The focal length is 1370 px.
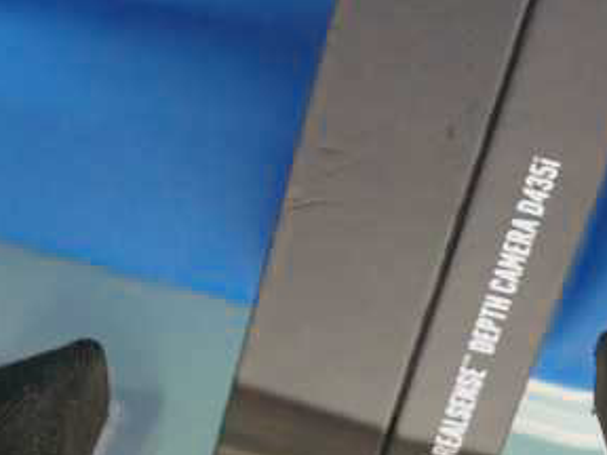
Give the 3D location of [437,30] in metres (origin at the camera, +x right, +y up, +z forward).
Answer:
(0.022, 0.032, 0.224)

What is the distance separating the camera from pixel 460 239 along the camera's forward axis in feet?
0.78

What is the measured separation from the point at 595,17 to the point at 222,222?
0.14 meters

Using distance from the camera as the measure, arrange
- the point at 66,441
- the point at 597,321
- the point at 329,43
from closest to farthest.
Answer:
the point at 66,441
the point at 329,43
the point at 597,321

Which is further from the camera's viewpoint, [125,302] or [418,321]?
[125,302]

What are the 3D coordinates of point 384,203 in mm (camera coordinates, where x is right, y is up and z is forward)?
(14, 4, 236)

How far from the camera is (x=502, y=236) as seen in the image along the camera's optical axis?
0.23 metres

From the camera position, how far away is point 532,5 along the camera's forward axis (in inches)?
8.67

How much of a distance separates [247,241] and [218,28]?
5.2 centimetres

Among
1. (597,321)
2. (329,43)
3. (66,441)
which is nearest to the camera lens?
(66,441)

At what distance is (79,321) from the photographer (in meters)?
0.36

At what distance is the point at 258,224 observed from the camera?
33.3cm

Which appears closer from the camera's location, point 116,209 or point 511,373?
point 511,373

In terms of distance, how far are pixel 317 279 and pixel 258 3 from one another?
93 millimetres

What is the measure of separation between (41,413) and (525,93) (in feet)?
0.39

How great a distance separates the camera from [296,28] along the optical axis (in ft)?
1.03

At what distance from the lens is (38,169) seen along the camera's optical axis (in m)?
0.34

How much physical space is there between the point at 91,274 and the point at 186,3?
0.08 metres

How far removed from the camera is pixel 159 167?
333mm

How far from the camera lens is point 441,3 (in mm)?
222

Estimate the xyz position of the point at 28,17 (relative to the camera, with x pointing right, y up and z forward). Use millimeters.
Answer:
(-64, 49, 327)

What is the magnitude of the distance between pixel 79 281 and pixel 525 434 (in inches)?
4.85

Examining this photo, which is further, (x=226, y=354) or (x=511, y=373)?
(x=226, y=354)
